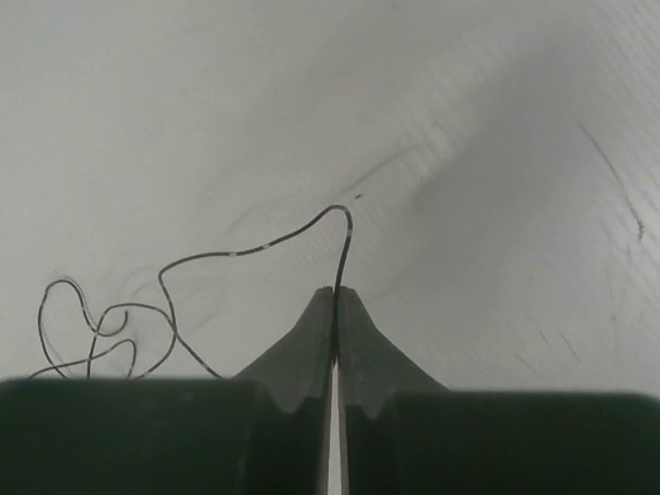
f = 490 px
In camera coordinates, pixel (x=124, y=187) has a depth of 0.262 m.
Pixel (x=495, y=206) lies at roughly 0.189 m from the camera.
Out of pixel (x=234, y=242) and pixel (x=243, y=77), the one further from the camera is pixel (x=234, y=242).
